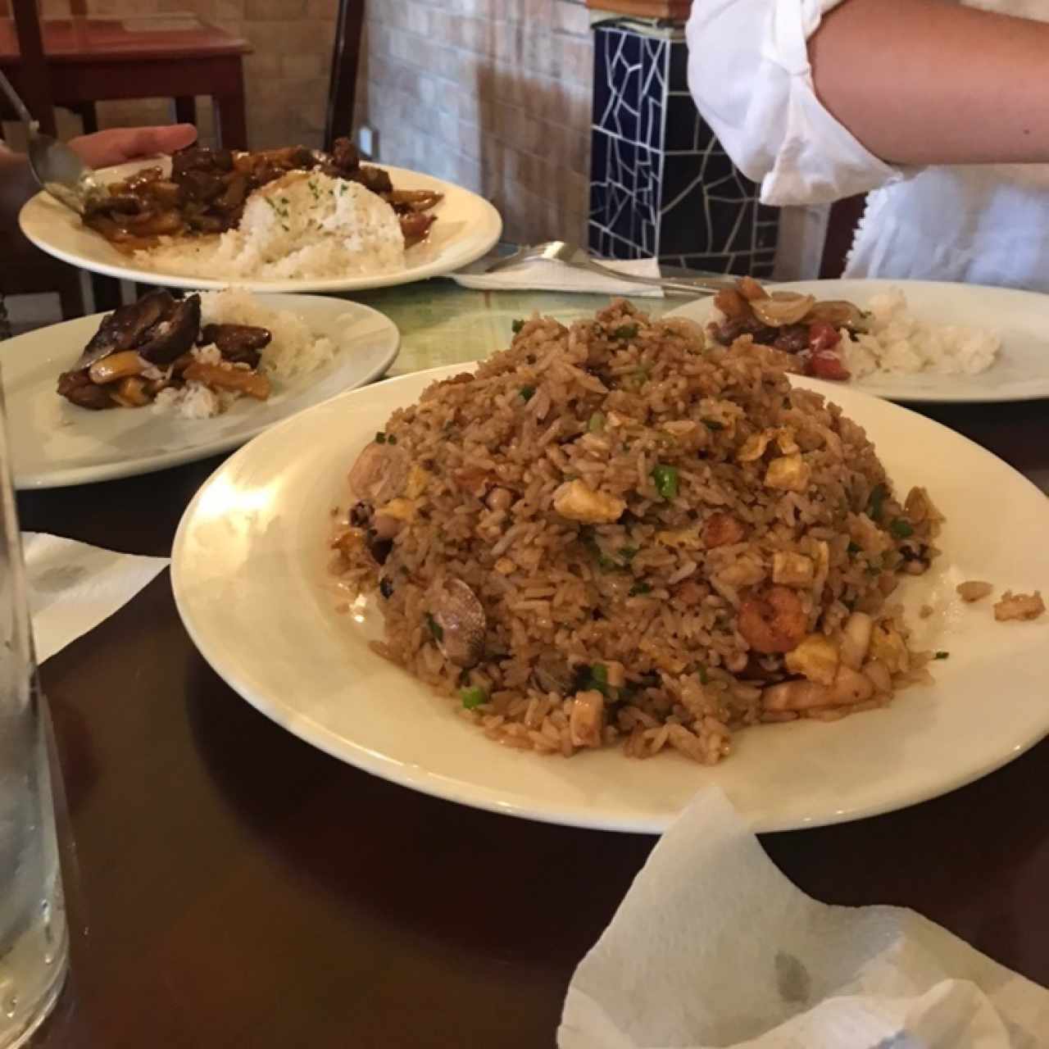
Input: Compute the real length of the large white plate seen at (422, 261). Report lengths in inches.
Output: 12.0
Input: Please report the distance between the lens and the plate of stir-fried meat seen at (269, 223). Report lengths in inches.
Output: 45.3
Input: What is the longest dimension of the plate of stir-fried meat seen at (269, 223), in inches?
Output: 12.7
